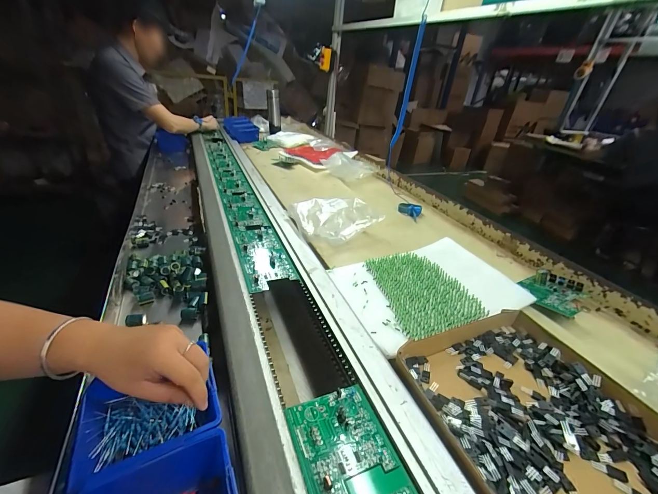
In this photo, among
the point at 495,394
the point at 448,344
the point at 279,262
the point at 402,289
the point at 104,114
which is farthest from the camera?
the point at 104,114

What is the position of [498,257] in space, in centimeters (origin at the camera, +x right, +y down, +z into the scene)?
(37.2, 2.3, 64.0)

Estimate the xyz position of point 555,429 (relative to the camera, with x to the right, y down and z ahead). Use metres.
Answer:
(0.250, 0.202, 0.324)

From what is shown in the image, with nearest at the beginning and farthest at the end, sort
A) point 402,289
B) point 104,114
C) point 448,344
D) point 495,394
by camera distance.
1. point 495,394
2. point 448,344
3. point 402,289
4. point 104,114

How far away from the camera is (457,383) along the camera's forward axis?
375mm

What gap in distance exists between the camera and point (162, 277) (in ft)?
1.83

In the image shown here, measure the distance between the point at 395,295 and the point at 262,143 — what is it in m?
1.19

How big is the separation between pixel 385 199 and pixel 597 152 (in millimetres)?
2201

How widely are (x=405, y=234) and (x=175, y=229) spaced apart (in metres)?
0.58

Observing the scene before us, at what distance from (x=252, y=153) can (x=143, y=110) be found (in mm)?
497

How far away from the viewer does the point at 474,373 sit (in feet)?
1.26

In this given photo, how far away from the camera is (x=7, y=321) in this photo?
294 millimetres

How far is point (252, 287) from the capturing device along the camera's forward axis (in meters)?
0.50

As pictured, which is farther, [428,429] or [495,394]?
[495,394]

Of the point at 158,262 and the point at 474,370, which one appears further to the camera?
the point at 158,262

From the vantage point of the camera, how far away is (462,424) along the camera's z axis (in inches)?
12.79

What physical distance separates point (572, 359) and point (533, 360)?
0.04m

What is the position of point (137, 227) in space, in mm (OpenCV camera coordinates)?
(-479, -50, 732)

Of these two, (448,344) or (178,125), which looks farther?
(178,125)

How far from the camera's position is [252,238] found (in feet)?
2.14

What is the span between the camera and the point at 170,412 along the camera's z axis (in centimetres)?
33.7

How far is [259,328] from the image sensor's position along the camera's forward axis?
1.382 feet

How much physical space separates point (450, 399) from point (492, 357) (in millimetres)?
105
